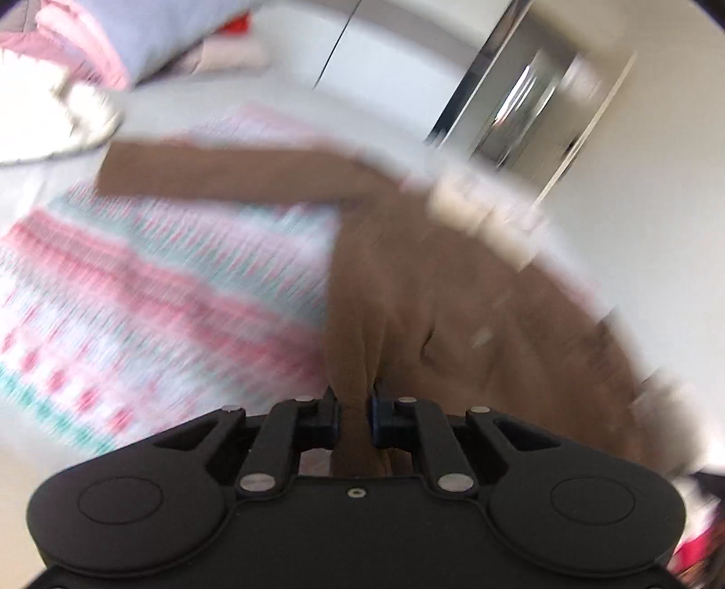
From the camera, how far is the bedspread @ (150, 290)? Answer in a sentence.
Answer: The estimated depth of the bedspread @ (150, 290) from the camera is 23.7 cm.
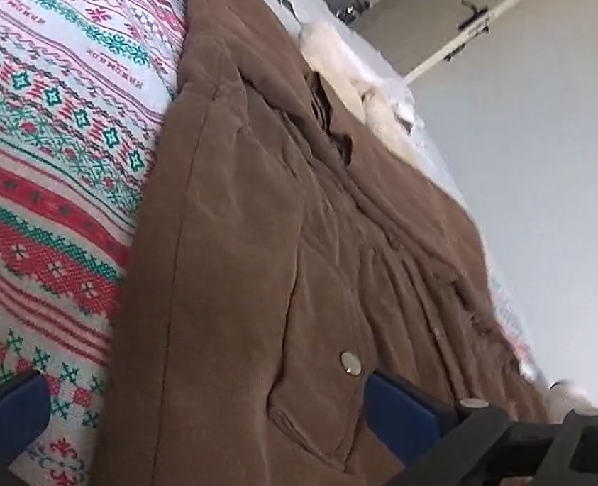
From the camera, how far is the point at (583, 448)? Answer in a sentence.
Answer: The estimated depth of the point at (583, 448) from the camera is 8.8 cm.
